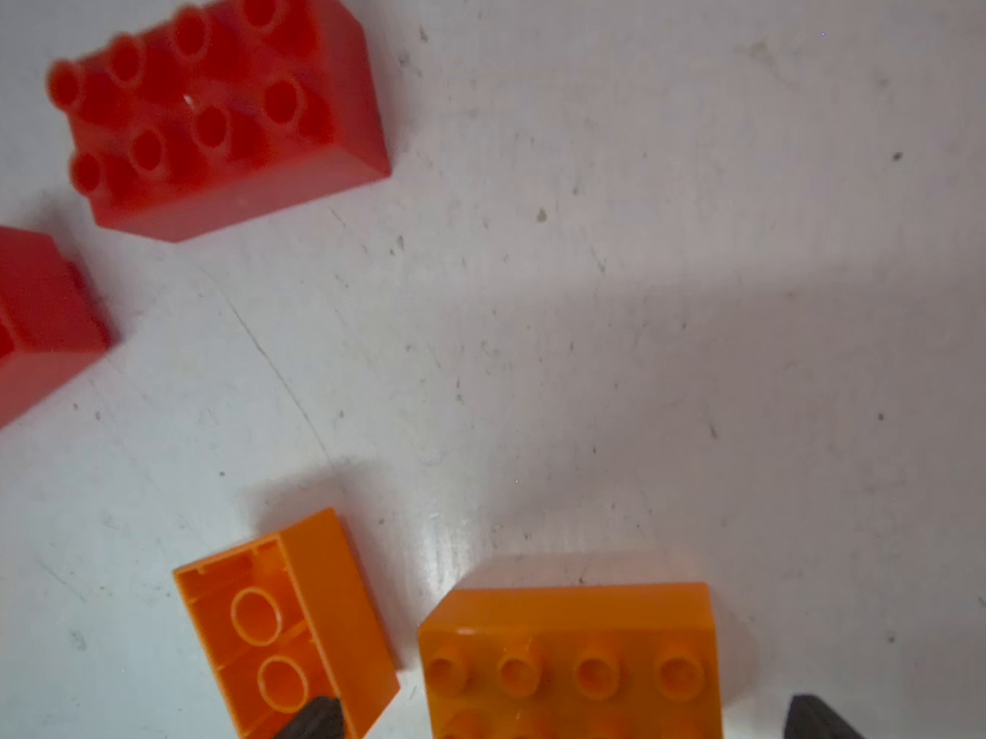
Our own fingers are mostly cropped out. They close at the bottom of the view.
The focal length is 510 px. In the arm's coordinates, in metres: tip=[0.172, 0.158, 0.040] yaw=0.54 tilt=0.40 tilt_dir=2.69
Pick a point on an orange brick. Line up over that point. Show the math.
Orange brick: pixel (569, 676)
Spot straight below the gripper: (565, 685)
Error right in the image ~ 0.001 m
Error up in the image ~ 0.002 m
Image right, in the arm's axes = (cos(yaw), sin(yaw)) = (cos(0.54), sin(0.54)) = (0.858, 0.514)
Image up, in the arm's axes = (-sin(yaw), cos(yaw)) = (-0.514, 0.858)
Move = error right * image right + error up * image up = 0.001 * (0.858, 0.514) + 0.002 * (-0.514, 0.858) = (0.000, 0.002) m
New position = tip + move = (0.172, 0.158) + (0.000, 0.002) = (0.172, 0.160) m
Distance to move = sqrt(0.000**2 + 0.002**2) = 0.002 m
Lined up already (within 0.02 m)? 0.002 < 0.02, so yes
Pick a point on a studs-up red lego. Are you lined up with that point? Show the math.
Studs-up red lego: pixel (221, 112)
Spot straight below the gripper: (565, 685)
Error right in the image ~ -0.069 m
Error up in the image ~ 0.109 m
Image right, in the arm's axes = (cos(yaw), sin(yaw)) = (cos(0.54), sin(0.54)) = (0.858, 0.514)
Image up, in the arm's axes = (-sin(yaw), cos(yaw)) = (-0.514, 0.858)
Move = error right * image right + error up * image up = -0.069 * (0.858, 0.514) + 0.109 * (-0.514, 0.858) = (-0.115, 0.058) m
New position = tip + move = (0.172, 0.158) + (-0.115, 0.058) = (0.057, 0.216) m
Distance to move = sqrt((-0.115)**2 + 0.058**2) = 0.129 m
Lined up (within 0.02 m)? 0.129 >= 0.02, so no
